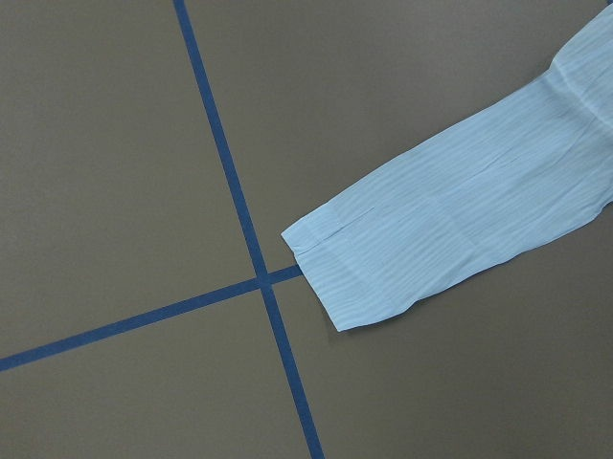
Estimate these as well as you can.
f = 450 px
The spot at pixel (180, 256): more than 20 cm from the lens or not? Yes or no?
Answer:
yes
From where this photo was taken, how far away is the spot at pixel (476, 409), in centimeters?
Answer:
about 36 cm
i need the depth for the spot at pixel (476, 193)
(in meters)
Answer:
about 0.39 m
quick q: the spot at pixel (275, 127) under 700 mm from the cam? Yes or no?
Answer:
yes
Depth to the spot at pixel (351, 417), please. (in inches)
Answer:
about 14 in
